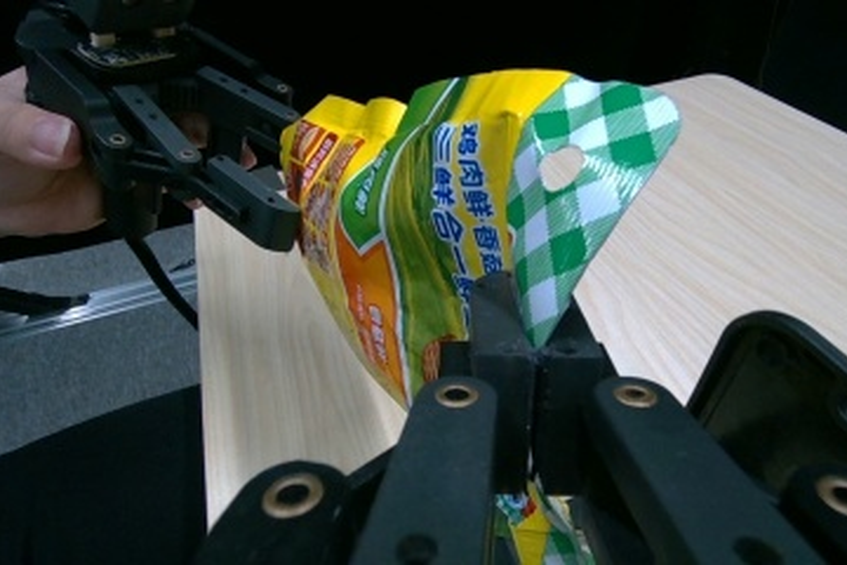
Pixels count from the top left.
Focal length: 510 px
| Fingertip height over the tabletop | 0.168m. |
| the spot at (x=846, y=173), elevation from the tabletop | 0.000m. |
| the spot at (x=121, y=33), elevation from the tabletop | 0.185m. |
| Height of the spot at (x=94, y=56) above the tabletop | 0.183m. |
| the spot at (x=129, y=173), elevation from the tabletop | 0.156m. |
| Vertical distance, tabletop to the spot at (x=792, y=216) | 0.000m. |
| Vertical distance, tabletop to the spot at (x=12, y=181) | 0.135m. |
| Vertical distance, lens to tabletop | 0.251m. |
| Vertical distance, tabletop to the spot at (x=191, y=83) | 0.162m. |
